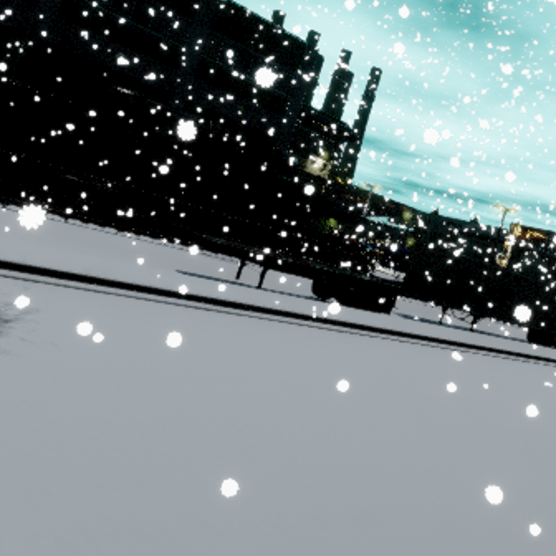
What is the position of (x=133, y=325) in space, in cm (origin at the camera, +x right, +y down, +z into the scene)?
(-282, 83, 1125)

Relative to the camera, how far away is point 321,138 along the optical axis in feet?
186

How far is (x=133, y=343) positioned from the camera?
397 inches

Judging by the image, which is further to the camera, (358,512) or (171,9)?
(171,9)

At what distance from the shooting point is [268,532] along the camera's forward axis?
5576mm

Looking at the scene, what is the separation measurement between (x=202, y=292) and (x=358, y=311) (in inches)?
299

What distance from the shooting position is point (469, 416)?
11682 mm

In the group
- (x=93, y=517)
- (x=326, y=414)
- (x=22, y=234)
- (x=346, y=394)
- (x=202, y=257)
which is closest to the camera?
(x=93, y=517)

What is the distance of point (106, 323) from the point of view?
10.8 metres

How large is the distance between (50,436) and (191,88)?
1173 inches

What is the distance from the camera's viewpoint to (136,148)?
2703 cm

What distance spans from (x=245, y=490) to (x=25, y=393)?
2.96 m

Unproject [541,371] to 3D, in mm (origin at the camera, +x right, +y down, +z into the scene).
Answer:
(10863, 3721, 21456)

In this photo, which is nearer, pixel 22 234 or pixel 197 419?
pixel 197 419

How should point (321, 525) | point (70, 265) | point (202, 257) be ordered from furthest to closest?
1. point (202, 257)
2. point (70, 265)
3. point (321, 525)

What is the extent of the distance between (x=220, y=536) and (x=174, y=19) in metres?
32.0

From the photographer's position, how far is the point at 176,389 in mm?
8495

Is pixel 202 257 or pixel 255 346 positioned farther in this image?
pixel 202 257

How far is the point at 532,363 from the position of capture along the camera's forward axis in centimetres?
2304

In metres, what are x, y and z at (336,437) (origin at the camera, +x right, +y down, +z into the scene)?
(0.94, 2.33, 8.39)

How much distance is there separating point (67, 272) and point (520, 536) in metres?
10.5

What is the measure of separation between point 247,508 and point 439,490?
3.07 meters

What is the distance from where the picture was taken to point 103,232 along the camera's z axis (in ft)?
74.8
